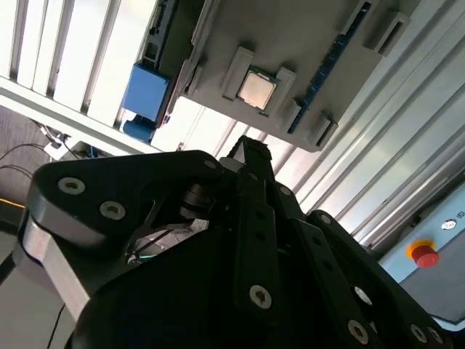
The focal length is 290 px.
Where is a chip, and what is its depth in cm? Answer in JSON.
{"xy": [256, 89], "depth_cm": 29.9}
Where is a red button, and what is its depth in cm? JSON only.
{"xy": [423, 255], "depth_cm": 36.5}
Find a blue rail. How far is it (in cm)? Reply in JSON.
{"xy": [145, 94], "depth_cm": 16.2}
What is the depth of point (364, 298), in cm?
9.9
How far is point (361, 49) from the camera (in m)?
0.28
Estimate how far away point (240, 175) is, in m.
0.12
